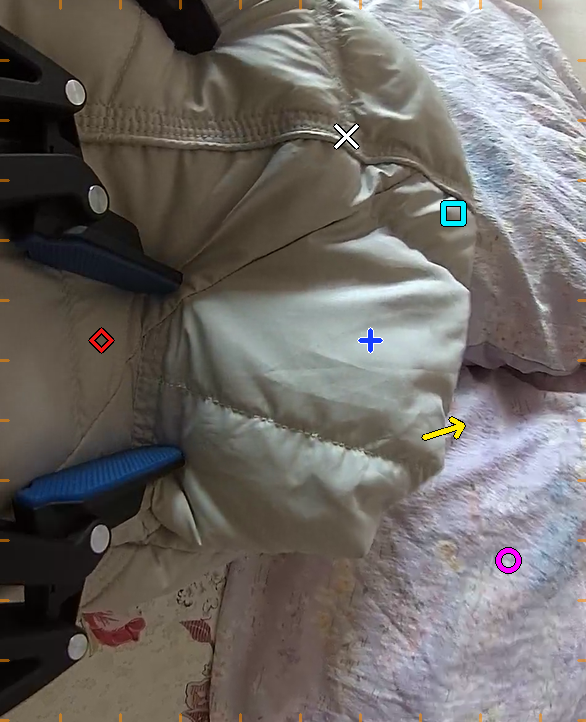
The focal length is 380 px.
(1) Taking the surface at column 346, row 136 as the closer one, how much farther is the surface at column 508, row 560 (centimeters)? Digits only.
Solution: 5.8
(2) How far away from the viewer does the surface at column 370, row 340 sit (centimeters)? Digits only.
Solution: 11.5
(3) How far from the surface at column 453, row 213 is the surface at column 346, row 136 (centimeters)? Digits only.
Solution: 5.5
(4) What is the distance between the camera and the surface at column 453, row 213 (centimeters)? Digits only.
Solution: 13.9
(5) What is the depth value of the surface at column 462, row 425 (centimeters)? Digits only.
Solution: 22.4
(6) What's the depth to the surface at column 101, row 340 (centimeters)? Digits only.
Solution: 10.9
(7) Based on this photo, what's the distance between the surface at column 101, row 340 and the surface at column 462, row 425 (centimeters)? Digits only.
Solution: 20.9
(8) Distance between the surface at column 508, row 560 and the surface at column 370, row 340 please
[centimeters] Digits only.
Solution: 17.0
